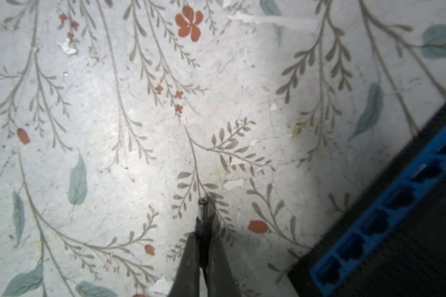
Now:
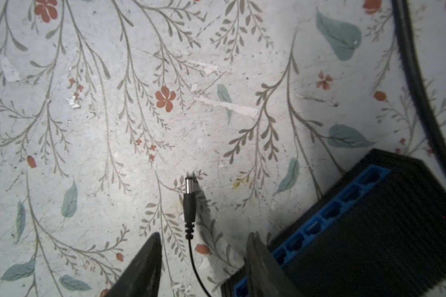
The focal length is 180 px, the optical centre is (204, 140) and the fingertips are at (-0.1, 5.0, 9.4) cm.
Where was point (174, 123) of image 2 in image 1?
[204, 56]
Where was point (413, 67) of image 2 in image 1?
out of view
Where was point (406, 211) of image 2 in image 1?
out of view
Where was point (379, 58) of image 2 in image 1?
out of view
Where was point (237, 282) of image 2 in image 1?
[313, 266]
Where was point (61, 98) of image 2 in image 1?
[52, 44]
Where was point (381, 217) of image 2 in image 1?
out of view
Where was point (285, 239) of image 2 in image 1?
[374, 198]
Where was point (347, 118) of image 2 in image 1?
out of view
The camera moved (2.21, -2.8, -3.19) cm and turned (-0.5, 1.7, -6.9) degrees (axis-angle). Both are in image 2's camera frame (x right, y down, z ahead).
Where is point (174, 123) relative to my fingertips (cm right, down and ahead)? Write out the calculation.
Same point in image 1: (204, 56)
Lens distortion: small
Corrected for the turn = (204, 56) rotated by (0.5, -1.7, 6.9) degrees = (209, 54)
Disparity in y = 54 - 123 = -69 px
Pixels from centre = 54 - 140 = -86 px
Depth = (focal length * move down - pixels from centre * move ahead) / disparity = (180 * (-2.8) - (-86) * (-3.19)) / (-69) = (-504 - 274.34) / (-69) = -778.34 / (-69) = 11.3 cm
Right of the camera = (x - centre x) * depth / focal length = (174 - 204) * 11.3 / 180 = -1.9 cm
Down from the camera = (y - centre y) * depth / focal length = (123 - 140) * 11.3 / 180 = -1.1 cm
Offset = (right, down, depth) - fingertips = (-1.9, -1.1, 11.3) - (-0.1, 5.0, 9.4) = (-1.8, -6.1, 1.9) cm
Between the fingers? no
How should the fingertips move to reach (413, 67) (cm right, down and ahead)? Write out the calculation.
Same point in image 1: out of view, so can't triangulate
Depth: about 11.0 cm
Right of the camera: about 12.9 cm
Down from the camera: about -4.2 cm
Offset = (right, down, depth) - fingertips = (12.9, -4.2, 11.0) - (-0.1, 5.0, 9.4) = (13.0, -9.2, 1.6) cm
Between the fingers? no
